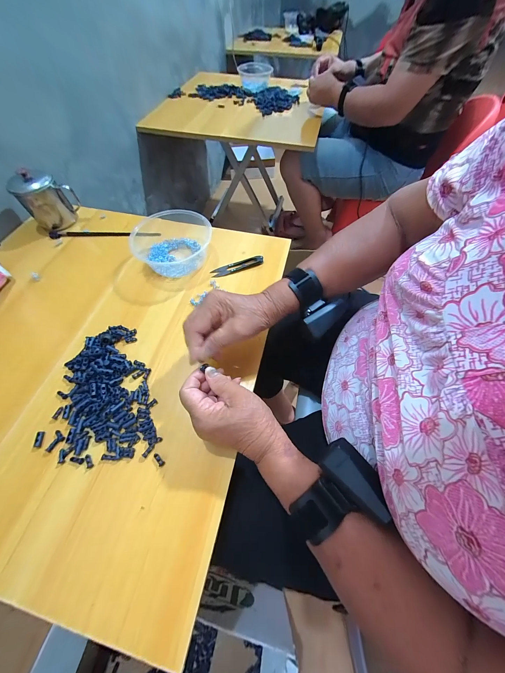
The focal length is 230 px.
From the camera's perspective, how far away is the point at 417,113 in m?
0.666

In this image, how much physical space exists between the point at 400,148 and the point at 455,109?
146 millimetres

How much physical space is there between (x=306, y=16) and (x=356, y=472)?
2.343m

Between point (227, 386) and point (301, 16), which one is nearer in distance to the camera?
point (227, 386)

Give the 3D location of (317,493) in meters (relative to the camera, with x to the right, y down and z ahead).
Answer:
(0.062, 0.149, 0.223)

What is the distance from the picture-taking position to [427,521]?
5.89 inches

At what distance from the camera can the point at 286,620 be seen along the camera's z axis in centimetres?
41.9

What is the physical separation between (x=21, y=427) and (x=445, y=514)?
0.455 metres

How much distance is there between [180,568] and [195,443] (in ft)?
0.387

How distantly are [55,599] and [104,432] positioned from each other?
6.05 inches

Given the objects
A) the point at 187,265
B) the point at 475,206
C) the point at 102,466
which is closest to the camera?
the point at 475,206

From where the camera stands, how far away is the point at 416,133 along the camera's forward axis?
71.0cm

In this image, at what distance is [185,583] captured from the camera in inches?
9.39

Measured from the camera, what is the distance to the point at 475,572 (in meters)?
0.130

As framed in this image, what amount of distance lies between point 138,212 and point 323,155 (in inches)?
26.90

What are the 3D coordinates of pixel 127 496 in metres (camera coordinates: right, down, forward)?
(-0.147, 0.188, 0.276)

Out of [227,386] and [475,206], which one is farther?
[227,386]

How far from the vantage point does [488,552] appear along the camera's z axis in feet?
0.410

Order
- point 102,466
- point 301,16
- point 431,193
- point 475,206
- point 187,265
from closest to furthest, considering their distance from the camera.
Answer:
point 475,206, point 431,193, point 102,466, point 187,265, point 301,16

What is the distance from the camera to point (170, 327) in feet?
1.277

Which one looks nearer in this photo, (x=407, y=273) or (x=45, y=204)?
(x=407, y=273)

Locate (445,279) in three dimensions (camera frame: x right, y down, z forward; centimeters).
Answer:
(14.9, -4.4, 18.2)

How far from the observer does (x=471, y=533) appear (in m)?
0.130
